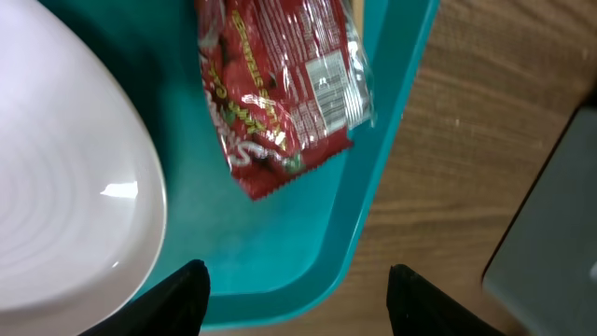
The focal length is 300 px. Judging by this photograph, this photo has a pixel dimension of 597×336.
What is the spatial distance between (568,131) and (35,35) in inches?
11.45

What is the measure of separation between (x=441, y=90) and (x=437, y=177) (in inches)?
2.35

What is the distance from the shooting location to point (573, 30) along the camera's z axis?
17.2cm

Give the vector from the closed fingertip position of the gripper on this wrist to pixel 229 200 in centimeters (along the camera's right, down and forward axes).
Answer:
(-3.8, -1.6, 7.3)

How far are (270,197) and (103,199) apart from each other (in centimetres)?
8.3

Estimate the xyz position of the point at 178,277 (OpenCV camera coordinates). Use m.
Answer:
(-0.031, 0.028, 0.078)

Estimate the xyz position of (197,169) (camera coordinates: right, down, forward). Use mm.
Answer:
(-52, 0, 155)

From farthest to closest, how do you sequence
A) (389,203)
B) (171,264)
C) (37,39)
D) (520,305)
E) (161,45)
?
(520,305) → (389,203) → (171,264) → (161,45) → (37,39)

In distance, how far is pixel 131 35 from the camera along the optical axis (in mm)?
122

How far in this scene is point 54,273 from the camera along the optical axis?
0.513ft

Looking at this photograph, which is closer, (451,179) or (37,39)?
(37,39)

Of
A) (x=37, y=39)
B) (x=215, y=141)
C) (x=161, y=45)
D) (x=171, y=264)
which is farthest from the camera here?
(x=171, y=264)

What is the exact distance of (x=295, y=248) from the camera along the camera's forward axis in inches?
7.73

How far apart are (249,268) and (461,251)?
170 mm

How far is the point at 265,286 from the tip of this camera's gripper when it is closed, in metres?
0.121

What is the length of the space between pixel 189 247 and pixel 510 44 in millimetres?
215

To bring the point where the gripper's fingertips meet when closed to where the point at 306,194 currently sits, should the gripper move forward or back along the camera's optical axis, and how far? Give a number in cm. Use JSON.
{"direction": "forward", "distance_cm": 8.4}

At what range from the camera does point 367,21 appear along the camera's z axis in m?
0.141

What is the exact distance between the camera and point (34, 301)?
0.524 ft

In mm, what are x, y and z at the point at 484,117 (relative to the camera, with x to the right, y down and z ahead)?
(114, -32, 186)

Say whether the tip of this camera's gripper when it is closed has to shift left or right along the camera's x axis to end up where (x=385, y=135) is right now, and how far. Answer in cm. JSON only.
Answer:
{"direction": "right", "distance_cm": 4.5}

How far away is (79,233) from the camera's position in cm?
14.9

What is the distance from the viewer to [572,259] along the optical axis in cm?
20.0

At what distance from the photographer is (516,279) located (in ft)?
0.777

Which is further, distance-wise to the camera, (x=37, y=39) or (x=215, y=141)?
(x=215, y=141)

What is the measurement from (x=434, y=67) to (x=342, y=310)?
0.616 ft

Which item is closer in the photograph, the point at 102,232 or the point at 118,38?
the point at 118,38
